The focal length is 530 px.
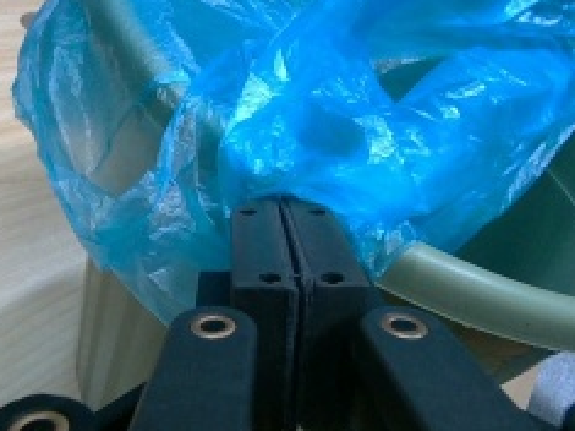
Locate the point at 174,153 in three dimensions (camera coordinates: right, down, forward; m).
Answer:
(-0.024, -0.013, 0.113)

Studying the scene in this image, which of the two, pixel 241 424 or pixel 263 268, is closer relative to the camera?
pixel 241 424

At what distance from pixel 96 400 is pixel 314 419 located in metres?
0.173

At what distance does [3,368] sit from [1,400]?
17 mm

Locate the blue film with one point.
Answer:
[392, 91]

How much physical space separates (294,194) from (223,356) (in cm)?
5.5

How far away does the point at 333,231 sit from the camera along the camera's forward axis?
9.6 centimetres

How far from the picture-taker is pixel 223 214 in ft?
0.372

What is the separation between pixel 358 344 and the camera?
73mm

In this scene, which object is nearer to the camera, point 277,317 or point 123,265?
point 277,317

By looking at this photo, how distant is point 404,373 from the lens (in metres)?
0.064

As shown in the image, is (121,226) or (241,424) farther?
(121,226)

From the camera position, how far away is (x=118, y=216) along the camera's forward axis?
0.399ft

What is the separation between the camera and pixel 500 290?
0.116 m

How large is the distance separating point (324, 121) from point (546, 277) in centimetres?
14.3

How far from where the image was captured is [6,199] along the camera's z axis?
1.049 feet

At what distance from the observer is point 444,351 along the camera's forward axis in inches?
2.69

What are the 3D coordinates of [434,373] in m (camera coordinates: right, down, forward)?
(0.017, 0.019, 0.064)
